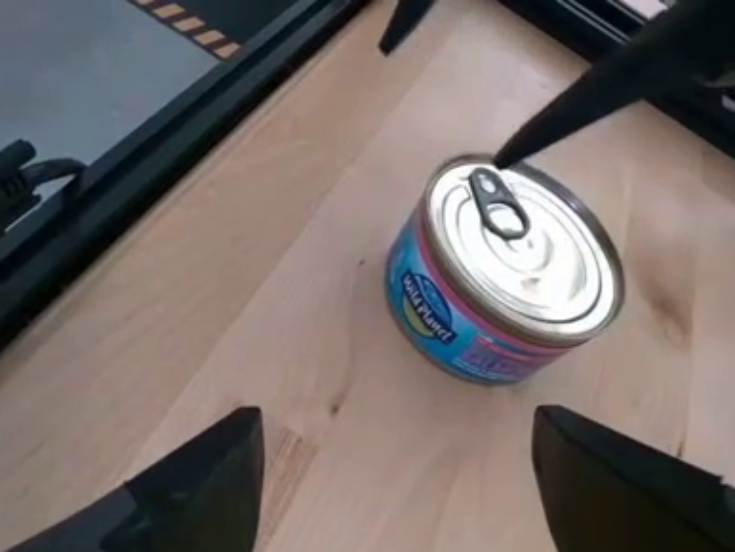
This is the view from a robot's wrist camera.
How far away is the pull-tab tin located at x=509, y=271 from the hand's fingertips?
129 millimetres

